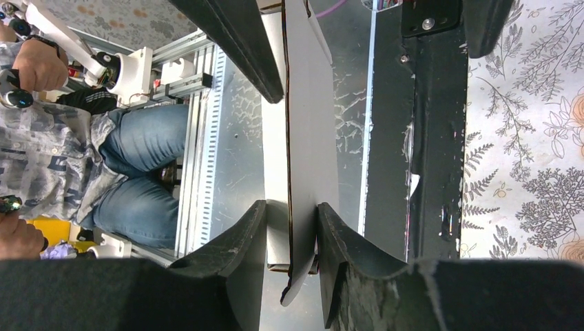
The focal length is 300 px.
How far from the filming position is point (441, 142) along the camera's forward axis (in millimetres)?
371

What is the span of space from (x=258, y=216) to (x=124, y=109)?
3.379ft

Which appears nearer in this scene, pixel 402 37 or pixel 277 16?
pixel 277 16

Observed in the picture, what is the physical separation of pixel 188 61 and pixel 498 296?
80.7 centimetres

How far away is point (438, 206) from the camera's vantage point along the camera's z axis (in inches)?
14.43

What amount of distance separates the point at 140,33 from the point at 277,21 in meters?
2.13

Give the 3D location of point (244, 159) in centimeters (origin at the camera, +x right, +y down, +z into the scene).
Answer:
(-10.0, -1.8, 58.7)

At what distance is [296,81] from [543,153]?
1.035ft

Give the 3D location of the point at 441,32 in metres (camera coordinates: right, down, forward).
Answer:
(0.189, -0.177, 0.382)

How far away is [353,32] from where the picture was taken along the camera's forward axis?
0.46 meters

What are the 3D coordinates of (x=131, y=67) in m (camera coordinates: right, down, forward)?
(-0.445, -0.277, 0.806)

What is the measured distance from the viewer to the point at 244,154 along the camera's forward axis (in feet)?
1.93

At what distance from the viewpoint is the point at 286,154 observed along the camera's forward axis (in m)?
0.13

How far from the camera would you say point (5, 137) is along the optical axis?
33.49 inches

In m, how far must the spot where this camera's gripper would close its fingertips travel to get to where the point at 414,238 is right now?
0.28

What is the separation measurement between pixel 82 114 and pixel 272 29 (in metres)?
1.17

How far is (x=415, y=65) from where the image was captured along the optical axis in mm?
397

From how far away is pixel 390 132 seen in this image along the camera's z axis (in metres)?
0.41

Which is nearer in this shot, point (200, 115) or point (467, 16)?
point (467, 16)

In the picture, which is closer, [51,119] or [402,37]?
[402,37]

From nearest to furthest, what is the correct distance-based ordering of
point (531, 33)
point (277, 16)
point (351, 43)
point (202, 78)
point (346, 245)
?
point (346, 245) → point (277, 16) → point (531, 33) → point (351, 43) → point (202, 78)

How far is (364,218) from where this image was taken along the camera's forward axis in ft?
1.38

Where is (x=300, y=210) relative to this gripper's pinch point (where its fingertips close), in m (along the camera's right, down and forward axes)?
(0.003, 0.000, -0.015)

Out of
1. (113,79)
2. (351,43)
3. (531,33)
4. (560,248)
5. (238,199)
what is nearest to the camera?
(560,248)

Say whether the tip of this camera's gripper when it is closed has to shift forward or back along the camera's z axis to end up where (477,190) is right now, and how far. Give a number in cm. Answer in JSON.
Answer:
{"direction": "forward", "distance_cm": 19.3}

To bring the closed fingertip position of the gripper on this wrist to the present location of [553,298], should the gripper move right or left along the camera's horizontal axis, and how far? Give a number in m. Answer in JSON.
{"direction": "right", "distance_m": 0.027}

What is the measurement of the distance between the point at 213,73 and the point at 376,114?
0.42 meters
